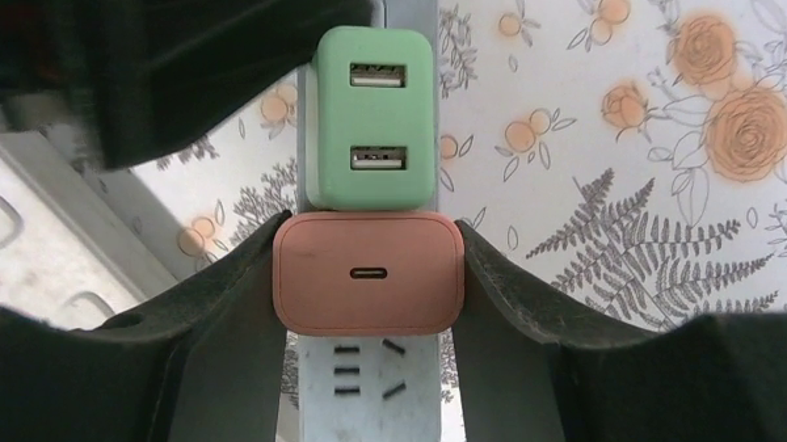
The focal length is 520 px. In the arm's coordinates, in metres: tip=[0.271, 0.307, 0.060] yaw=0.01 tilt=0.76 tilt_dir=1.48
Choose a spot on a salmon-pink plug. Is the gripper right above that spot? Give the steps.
Salmon-pink plug: pixel (367, 273)
Going straight down, the gripper lands at: (371, 229)
Gap right in the picture ≈ -0.004 m
Gap up in the picture ≈ -0.001 m
Picture right, in the arm's axes = (cos(yaw), sin(yaw)) = (cos(0.01), sin(0.01)) = (1.000, 0.010)
Picture up, in the arm's axes = (-sin(yaw), cos(yaw)) = (-0.010, 1.000)
Move = gap right · picture right + gap up · picture up = -0.004 · (1.000, 0.010) + (-0.001) · (-0.010, 1.000) = (-0.004, -0.001) m
Goal = tip + move = (0.271, 0.307) + (-0.004, -0.001) = (0.267, 0.306) m
Distance to move = √((-0.004)² + (-0.001)²) = 0.004 m
Lined up (within 0.02 m)? 0.004 < 0.02, so yes
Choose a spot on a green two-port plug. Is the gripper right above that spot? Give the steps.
Green two-port plug: pixel (374, 120)
Going straight down, the gripper lands at: (371, 229)
Gap right in the picture ≈ -0.003 m
Gap up in the picture ≈ 0.032 m
Picture right, in the arm's axes = (cos(yaw), sin(yaw)) = (cos(0.01), sin(0.01)) = (1.000, 0.010)
Picture up, in the arm's axes = (-sin(yaw), cos(yaw)) = (-0.010, 1.000)
Move = gap right · picture right + gap up · picture up = -0.003 · (1.000, 0.010) + 0.032 · (-0.010, 1.000) = (-0.003, 0.032) m
Goal = tip + move = (0.271, 0.307) + (-0.003, 0.032) = (0.268, 0.339) m
Distance to move = √((-0.003)² + 0.032²) = 0.032 m
Lined up (within 0.02 m)? 0.032 ≥ 0.02, so no
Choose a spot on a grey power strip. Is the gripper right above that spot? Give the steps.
Grey power strip: pixel (369, 415)
Going straight down, the gripper lands at: (371, 229)
Gap right in the picture ≈ -0.002 m
Gap up in the picture ≈ -0.052 m
Picture right, in the arm's axes = (cos(yaw), sin(yaw)) = (cos(0.01), sin(0.01)) = (1.000, 0.010)
Picture up, in the arm's axes = (-sin(yaw), cos(yaw)) = (-0.010, 1.000)
Move = gap right · picture right + gap up · picture up = -0.002 · (1.000, 0.010) + (-0.052) · (-0.010, 1.000) = (-0.001, -0.052) m
Goal = tip + move = (0.271, 0.307) + (-0.001, -0.052) = (0.270, 0.255) m
Distance to move = √((-0.001)² + (-0.052)²) = 0.052 m
Lined up (within 0.02 m)? 0.052 ≥ 0.02, so no
